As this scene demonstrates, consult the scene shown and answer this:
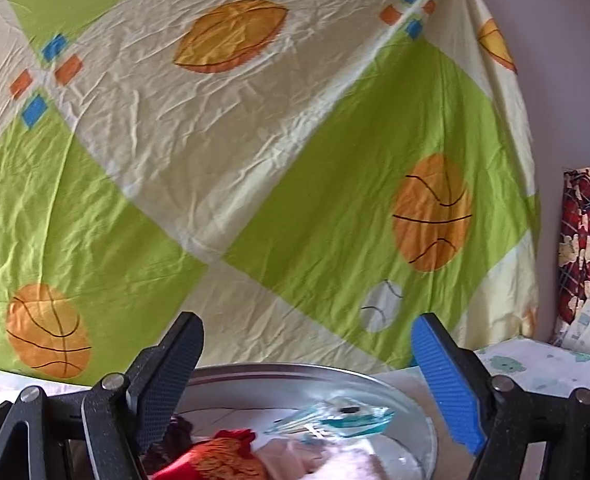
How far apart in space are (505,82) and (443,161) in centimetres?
22.7

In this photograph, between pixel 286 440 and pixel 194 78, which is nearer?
pixel 286 440

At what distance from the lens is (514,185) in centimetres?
40.8

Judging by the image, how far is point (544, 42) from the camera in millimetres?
486

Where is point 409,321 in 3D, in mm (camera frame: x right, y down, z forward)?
(161, 116, 421)

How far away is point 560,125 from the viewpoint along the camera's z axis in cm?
49.3

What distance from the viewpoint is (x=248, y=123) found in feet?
1.187

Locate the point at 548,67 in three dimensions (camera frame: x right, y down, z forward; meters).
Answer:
(0.590, -0.400, 0.487)

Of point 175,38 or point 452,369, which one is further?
point 175,38

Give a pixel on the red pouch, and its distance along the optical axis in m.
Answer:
(220, 471), 0.153 m

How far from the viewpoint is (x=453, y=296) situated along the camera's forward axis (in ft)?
1.398

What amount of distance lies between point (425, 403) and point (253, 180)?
1.084 ft

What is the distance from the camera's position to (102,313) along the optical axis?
33.9 cm

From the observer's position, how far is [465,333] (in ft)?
1.424

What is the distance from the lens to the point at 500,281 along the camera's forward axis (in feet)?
1.392

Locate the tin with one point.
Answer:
[303, 370]

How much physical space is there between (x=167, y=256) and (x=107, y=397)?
0.304 m

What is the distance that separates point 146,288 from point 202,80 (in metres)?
0.260

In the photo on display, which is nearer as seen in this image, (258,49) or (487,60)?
(258,49)
